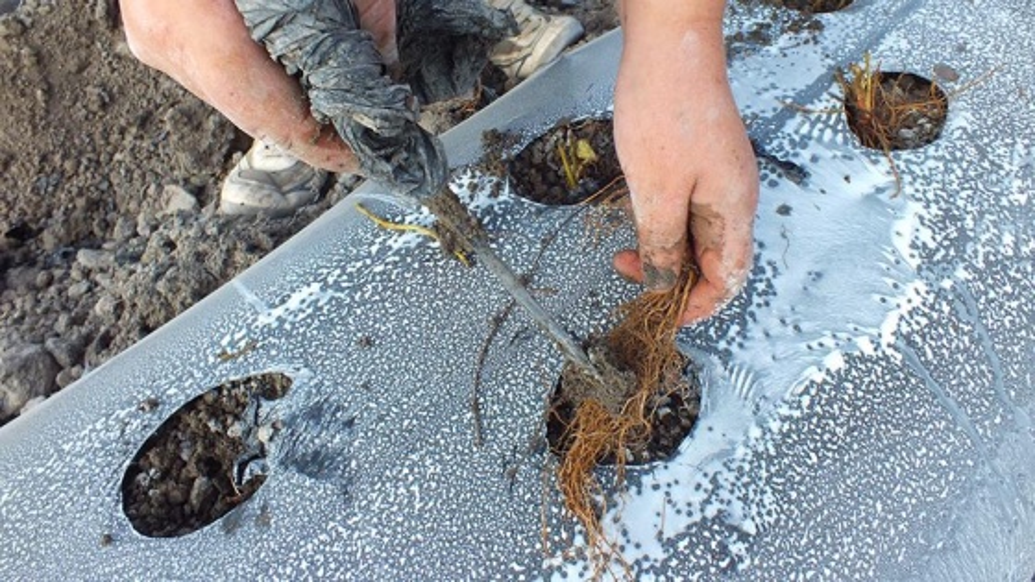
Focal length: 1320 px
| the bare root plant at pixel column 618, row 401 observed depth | 74.2 cm. |
